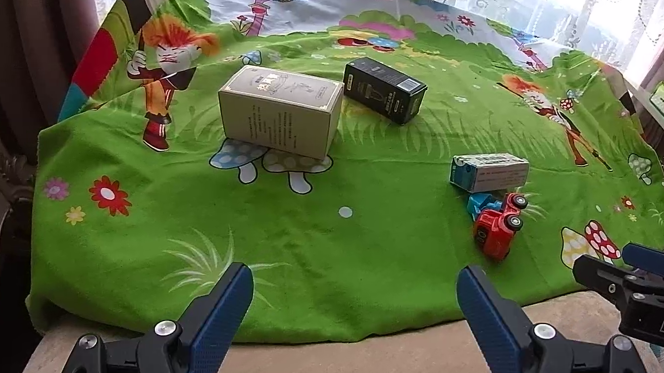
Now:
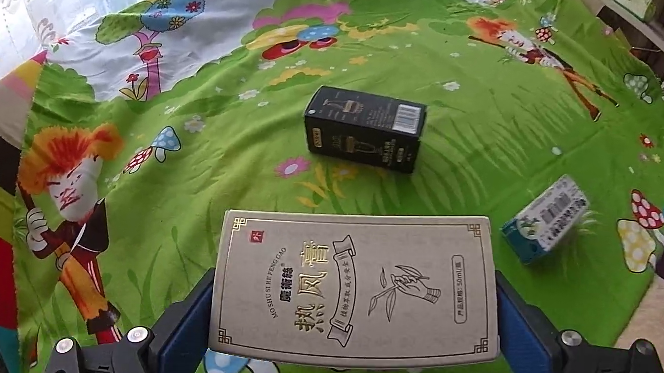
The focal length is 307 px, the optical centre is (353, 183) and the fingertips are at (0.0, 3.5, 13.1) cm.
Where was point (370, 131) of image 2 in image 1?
[382, 83]
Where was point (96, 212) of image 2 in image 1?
[187, 70]
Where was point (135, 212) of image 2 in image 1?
[214, 80]
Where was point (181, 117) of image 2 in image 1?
[267, 49]
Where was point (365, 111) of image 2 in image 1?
[384, 73]
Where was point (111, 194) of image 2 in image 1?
[202, 66]
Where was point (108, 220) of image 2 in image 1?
[194, 76]
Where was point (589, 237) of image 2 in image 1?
[529, 219]
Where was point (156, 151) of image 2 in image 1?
[244, 58]
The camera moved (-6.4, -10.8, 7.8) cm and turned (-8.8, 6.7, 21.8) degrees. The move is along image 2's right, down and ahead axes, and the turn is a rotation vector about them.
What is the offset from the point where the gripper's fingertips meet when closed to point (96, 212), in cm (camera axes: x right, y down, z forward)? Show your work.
Same point in image 1: (187, 70)
Lens distortion: too large to triangulate
Estimated depth ≈ 17.7 cm
Right of the camera ≈ -20.3 cm
Down from the camera ≈ 2.3 cm
Offset = (right, down, depth) − fingertips = (-20.3, 2.3, 17.7) − (0.0, 3.5, 13.1) = (-20.3, -1.2, 4.6) cm
Between the fingers? no
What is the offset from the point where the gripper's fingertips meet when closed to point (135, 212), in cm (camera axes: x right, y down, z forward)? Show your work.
Same point in image 1: (214, 80)
Lens distortion: too large to triangulate
Estimated depth ≈ 19.1 cm
Right of the camera ≈ -16.7 cm
Down from the camera ≈ 2.3 cm
Offset = (right, down, depth) − fingertips = (-16.7, 2.3, 19.1) − (0.0, 3.5, 13.1) = (-16.7, -1.2, 6.0) cm
Between the fingers? no
